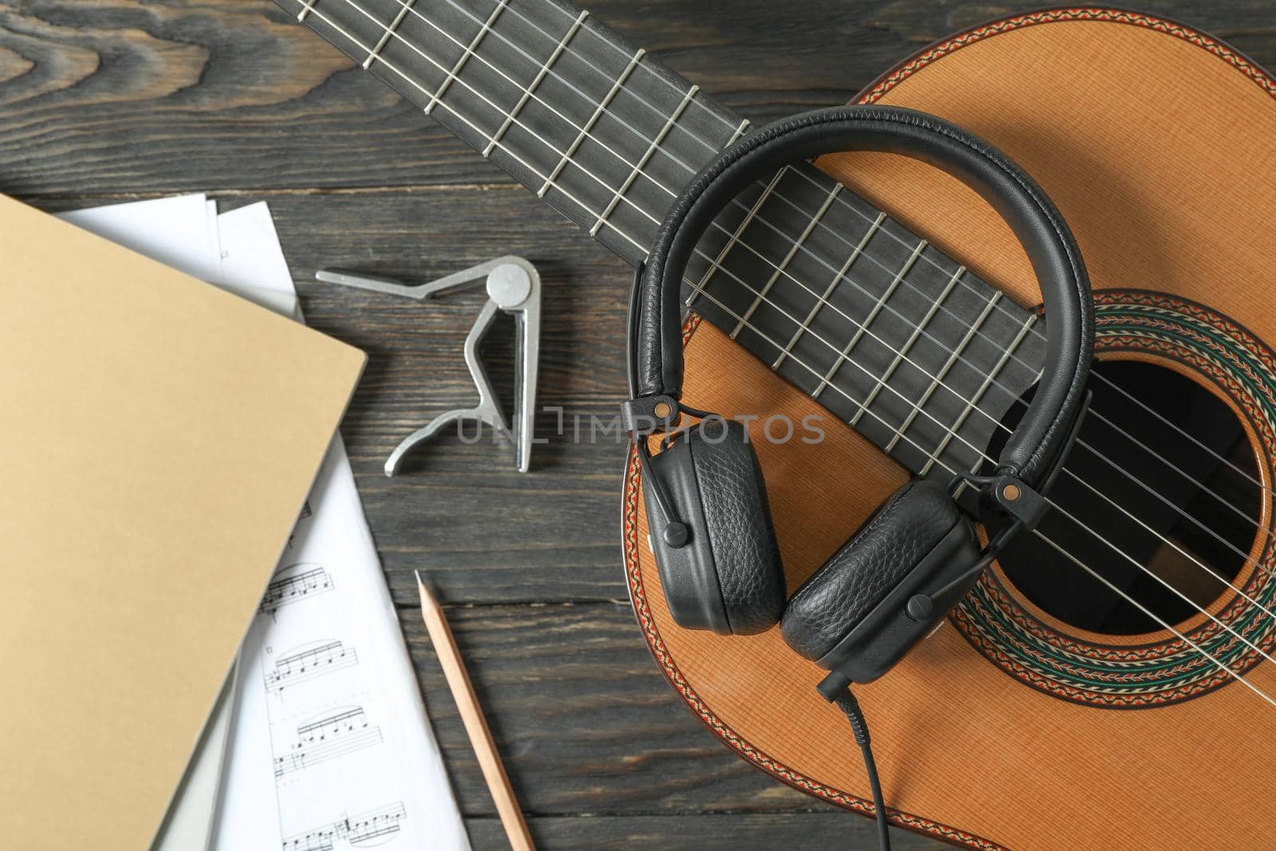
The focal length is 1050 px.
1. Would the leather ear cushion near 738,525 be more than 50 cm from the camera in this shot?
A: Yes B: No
B
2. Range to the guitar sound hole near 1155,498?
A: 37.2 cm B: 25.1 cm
A
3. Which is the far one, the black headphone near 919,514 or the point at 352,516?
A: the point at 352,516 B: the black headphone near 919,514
A
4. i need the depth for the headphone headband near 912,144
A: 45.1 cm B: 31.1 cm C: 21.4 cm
B
